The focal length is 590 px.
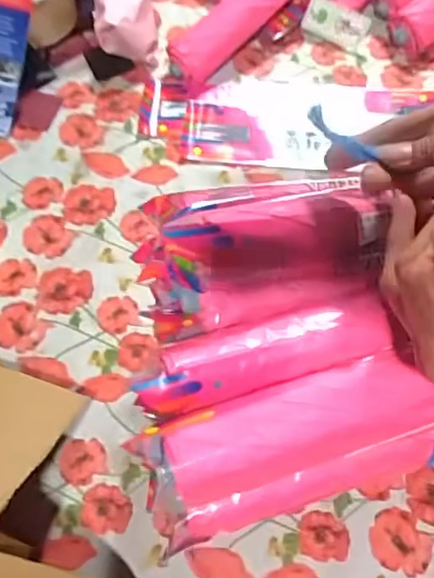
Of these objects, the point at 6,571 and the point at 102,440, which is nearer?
the point at 6,571

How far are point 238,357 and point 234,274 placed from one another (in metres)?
0.049

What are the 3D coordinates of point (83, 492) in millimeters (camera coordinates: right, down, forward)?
(-108, 164, 492)

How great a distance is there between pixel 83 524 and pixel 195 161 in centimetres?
36.0

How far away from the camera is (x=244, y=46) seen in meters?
0.660

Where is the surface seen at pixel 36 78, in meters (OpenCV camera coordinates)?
(-0.197, -0.231, 0.652)

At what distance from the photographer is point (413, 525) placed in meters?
0.474

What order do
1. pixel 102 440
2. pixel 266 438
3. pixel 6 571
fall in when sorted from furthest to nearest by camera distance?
pixel 102 440 → pixel 6 571 → pixel 266 438

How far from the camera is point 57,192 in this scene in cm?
60.9

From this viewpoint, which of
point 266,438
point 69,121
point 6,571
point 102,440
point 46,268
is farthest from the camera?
point 69,121

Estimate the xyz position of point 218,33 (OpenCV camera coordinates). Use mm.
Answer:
(2, -285, 647)

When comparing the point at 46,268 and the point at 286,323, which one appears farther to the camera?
the point at 46,268

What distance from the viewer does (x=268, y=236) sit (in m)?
0.345

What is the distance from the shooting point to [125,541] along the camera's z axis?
47.6cm

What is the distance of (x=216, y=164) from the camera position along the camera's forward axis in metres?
0.620

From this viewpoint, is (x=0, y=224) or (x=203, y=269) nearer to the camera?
(x=203, y=269)

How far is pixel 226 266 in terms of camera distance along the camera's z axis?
13.49 inches

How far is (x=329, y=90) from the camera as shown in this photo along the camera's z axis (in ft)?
2.130

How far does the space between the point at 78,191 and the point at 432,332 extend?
438mm

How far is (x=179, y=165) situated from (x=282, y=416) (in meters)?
0.356

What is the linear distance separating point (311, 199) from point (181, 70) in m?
0.337

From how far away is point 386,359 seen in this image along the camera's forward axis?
1.173 ft

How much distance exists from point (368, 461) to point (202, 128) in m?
0.401
